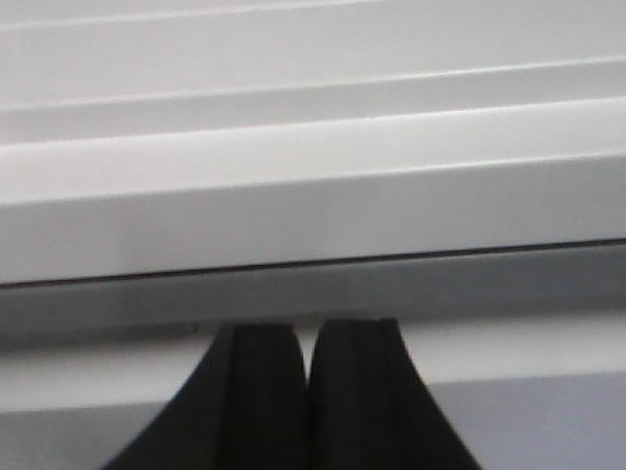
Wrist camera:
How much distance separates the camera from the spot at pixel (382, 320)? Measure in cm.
12.5 centimetres
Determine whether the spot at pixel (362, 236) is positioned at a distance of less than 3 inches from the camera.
Nope
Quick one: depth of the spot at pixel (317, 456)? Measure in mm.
86 millimetres
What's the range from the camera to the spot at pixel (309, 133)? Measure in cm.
17.0 centimetres
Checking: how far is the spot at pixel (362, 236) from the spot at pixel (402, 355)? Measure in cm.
5.7 centimetres
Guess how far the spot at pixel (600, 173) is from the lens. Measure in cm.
15.6 centimetres
